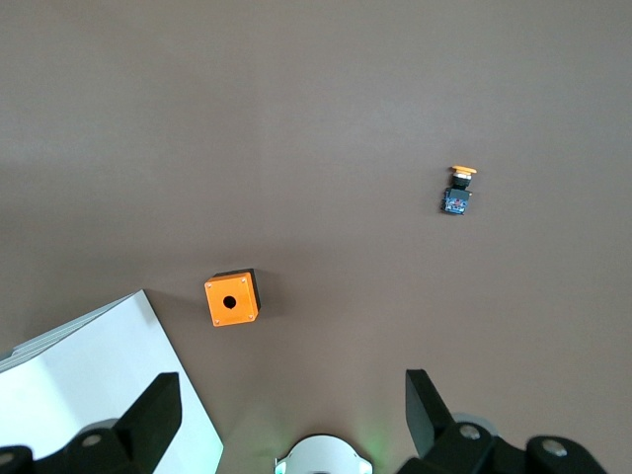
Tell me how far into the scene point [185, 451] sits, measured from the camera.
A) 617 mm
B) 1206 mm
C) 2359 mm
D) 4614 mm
A
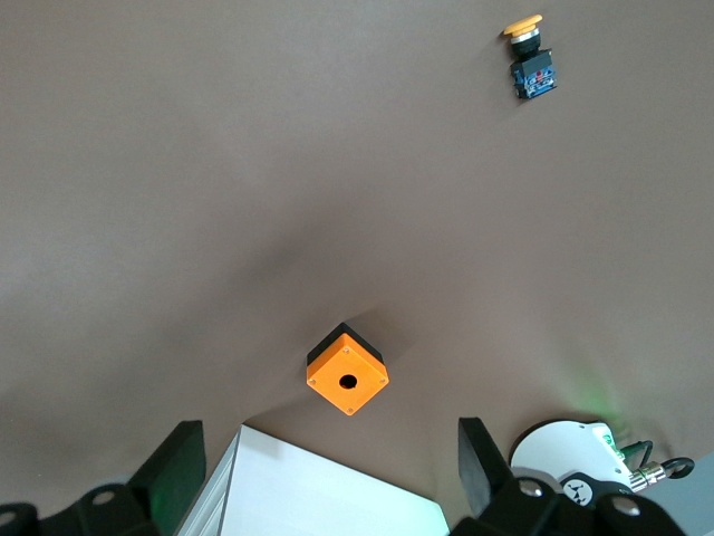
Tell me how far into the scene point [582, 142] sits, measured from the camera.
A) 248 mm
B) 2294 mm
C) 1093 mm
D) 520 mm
D
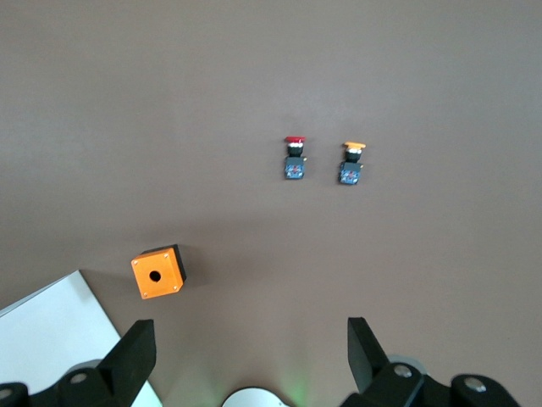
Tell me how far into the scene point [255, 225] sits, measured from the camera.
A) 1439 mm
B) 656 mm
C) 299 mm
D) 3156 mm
B
